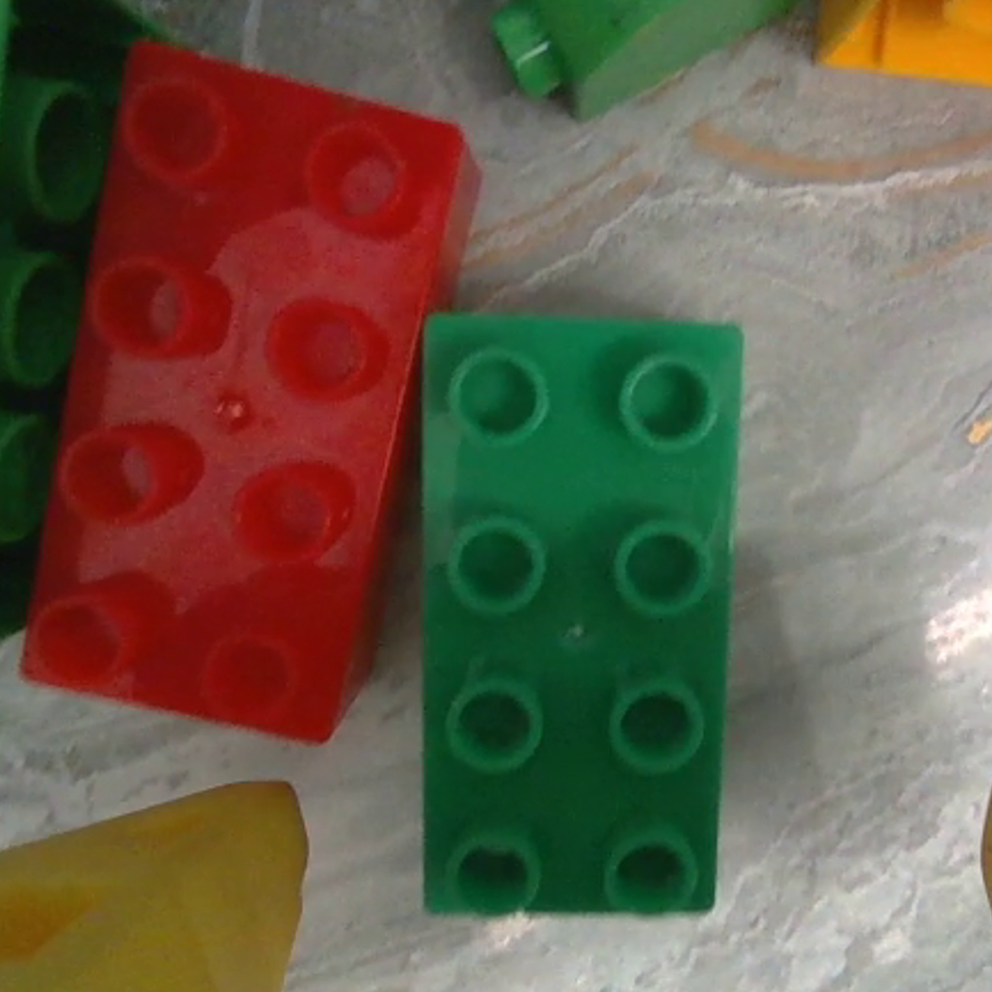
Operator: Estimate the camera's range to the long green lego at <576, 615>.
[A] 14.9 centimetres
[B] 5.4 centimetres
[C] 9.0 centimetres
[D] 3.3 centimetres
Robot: [C]
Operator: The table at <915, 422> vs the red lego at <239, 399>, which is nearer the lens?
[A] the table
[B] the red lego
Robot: [B]
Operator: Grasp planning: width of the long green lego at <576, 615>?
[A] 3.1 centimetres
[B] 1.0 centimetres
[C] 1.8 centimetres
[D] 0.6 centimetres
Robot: [A]
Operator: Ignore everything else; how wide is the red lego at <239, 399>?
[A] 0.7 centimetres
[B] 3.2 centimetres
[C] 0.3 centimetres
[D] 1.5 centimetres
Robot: [B]
